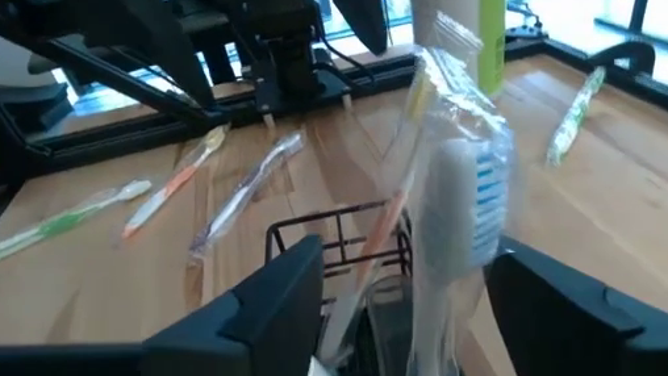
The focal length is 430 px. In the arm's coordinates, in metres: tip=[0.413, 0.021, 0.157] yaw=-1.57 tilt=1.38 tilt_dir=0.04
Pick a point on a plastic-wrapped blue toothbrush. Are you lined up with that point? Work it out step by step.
Plastic-wrapped blue toothbrush: at (459, 203)
Going straight down, the gripper lands: below the image
Offset right in the image ≈ 0.012 m
Offset up in the image ≈ -0.006 m, after correcting for the viewing angle (in raw pixels, the point is above the landing spot)
Image right, in the arm's axes = (cos(yaw), sin(yaw)) = (cos(-1.57), sin(-1.57)) = (0.001, -1.000)
Image up, in the arm's axes = (-sin(yaw), cos(yaw)) = (1.000, 0.001)
Move = offset right × image right + offset up × image up = 0.012 × (0.001, -1.000) + (-0.006) × (1.000, 0.001) = (-0.006, -0.012) m
New position = tip + move = (0.413, 0.021) + (-0.006, -0.012) = (0.407, 0.009) m
Distance to move = √((-0.006)² + (-0.012)²) = 0.013 m
Lined up (within 0.02 m)? 0.013 < 0.02, so yes
